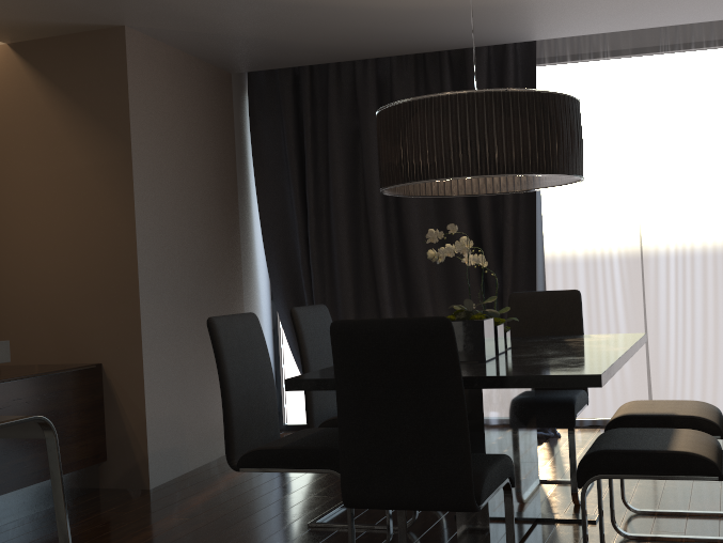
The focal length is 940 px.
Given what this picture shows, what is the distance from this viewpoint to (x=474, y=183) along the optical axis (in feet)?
11.8

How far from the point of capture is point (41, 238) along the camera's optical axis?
5369 millimetres

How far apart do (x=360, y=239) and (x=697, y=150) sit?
7.57 ft

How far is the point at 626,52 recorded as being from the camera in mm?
6113

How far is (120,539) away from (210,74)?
10.3 ft

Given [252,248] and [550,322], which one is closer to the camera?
[550,322]

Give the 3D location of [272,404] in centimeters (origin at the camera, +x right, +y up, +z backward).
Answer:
(-35, -53, -380)

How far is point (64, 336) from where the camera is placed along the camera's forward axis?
5323 millimetres

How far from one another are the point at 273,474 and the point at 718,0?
361 cm

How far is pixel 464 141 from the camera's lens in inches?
129

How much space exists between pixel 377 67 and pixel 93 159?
83.0 inches

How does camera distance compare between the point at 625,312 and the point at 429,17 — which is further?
the point at 625,312

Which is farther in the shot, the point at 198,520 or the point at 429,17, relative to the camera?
the point at 429,17

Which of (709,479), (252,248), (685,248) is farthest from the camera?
(252,248)

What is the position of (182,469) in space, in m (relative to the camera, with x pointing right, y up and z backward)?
(-1.03, -1.14, -5.48)

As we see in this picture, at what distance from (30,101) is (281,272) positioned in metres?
2.06

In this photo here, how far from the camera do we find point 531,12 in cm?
517

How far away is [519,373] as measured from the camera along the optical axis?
2887mm

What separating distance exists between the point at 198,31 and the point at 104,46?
51cm

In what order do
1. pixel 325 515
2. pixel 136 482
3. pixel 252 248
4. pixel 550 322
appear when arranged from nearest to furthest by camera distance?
1. pixel 325 515
2. pixel 550 322
3. pixel 136 482
4. pixel 252 248

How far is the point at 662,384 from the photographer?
6046 millimetres

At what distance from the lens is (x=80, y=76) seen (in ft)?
17.2

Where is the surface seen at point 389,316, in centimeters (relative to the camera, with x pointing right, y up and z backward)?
(19, -30, -624)
